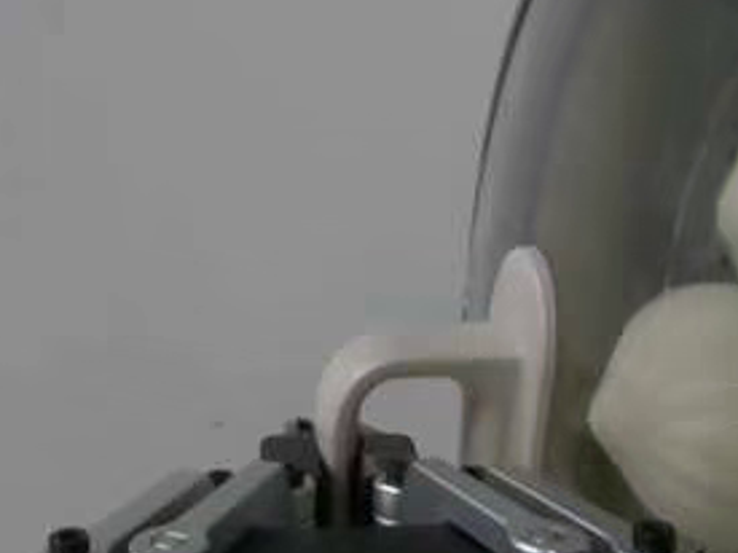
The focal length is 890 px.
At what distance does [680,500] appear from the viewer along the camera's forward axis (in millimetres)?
263

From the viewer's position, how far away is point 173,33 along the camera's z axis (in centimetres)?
44.8

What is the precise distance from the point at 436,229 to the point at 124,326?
176 millimetres

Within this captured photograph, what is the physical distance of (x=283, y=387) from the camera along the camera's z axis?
48.6 cm

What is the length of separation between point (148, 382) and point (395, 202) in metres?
0.165

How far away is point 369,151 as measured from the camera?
1.546ft

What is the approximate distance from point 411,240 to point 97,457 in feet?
0.686

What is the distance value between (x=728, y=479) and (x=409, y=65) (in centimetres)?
28.1

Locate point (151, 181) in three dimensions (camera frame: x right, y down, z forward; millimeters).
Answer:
(-116, -50, 459)

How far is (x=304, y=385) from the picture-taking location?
1.599ft

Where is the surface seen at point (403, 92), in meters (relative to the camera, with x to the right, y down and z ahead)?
(0.017, -0.097, 0.468)

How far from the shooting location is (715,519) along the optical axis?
26.0 cm

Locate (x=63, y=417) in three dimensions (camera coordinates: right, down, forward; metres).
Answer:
(-0.168, 0.077, 0.473)

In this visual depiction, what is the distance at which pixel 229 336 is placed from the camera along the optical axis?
1.567 ft

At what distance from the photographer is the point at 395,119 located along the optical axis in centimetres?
47.0

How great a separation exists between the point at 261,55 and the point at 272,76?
0.041ft

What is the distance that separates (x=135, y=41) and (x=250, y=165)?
88 mm

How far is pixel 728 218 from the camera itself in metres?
0.234
